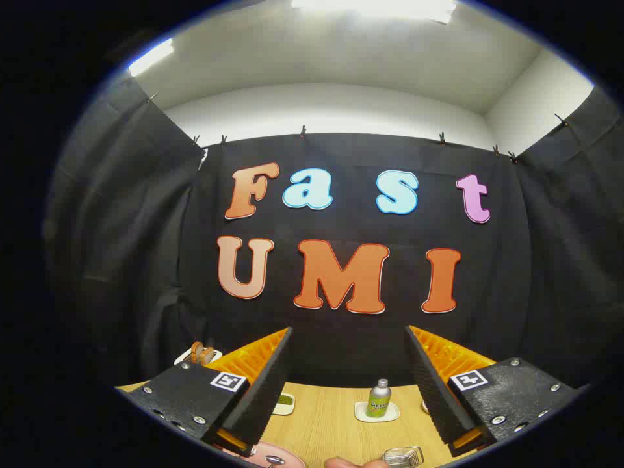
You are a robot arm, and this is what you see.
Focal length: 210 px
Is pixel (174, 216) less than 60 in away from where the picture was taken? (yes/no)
Yes.
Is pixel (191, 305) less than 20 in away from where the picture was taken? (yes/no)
No.
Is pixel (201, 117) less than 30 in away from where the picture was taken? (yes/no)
No.
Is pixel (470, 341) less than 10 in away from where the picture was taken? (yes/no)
No.
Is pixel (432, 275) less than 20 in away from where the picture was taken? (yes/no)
No.
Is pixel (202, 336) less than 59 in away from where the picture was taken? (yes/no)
Yes.
